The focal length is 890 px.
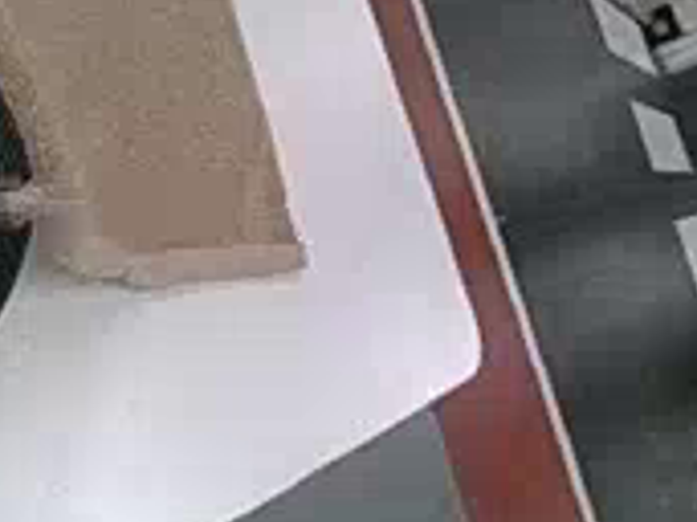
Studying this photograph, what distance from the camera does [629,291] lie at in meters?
4.69

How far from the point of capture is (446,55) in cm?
337.2

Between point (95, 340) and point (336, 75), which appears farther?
point (336, 75)

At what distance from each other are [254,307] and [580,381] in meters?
3.21

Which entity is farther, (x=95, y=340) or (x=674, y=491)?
(x=674, y=491)

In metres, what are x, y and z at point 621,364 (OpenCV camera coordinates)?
(1.239, 0.467, 4.098)

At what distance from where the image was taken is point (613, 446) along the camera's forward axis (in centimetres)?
362.2

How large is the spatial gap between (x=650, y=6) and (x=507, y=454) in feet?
21.68

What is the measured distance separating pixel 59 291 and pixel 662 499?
404.8cm

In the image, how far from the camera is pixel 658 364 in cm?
470.6

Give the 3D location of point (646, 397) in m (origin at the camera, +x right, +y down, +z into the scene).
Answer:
(1.411, 0.643, 4.292)

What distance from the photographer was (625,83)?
6758mm

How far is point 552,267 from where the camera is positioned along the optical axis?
3668mm

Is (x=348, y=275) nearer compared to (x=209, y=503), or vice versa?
(x=209, y=503)

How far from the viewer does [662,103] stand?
7853mm

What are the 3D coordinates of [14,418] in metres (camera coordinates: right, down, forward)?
(-0.130, 0.060, 0.344)

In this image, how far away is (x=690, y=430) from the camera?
4889 mm

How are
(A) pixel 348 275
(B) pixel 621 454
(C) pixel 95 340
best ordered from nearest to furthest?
(C) pixel 95 340
(A) pixel 348 275
(B) pixel 621 454

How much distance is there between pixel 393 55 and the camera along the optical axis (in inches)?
114.31

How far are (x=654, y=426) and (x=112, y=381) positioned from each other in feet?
13.85

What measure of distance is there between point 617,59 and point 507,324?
172.13 inches

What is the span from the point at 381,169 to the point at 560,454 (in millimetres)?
2658

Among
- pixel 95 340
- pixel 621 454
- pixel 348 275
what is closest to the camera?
pixel 95 340
